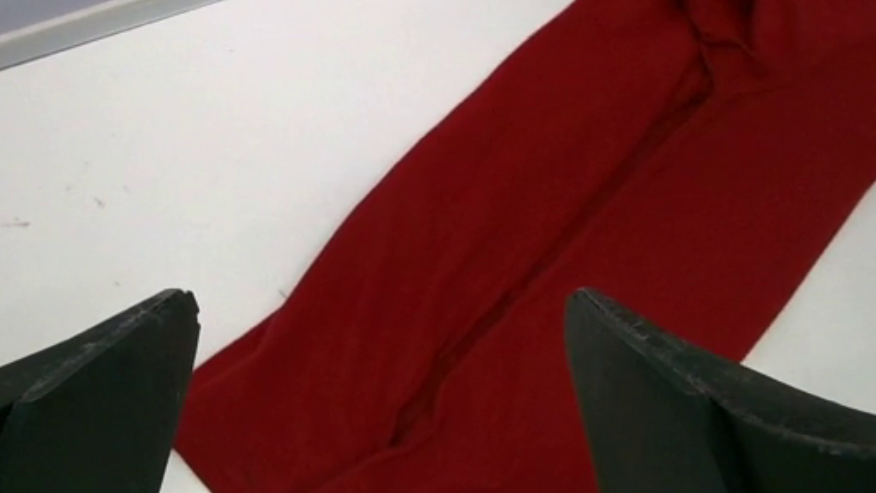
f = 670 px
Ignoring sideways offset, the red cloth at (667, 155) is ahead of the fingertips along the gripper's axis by nine inches.
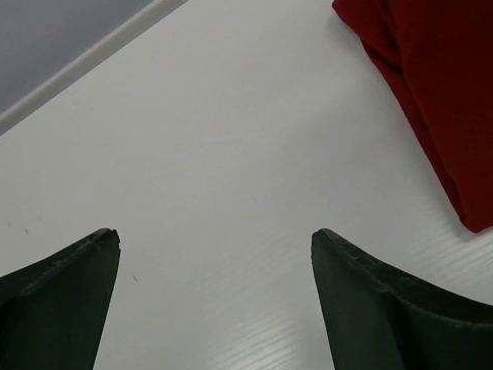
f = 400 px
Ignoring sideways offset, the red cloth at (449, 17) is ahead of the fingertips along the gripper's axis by eight inches.
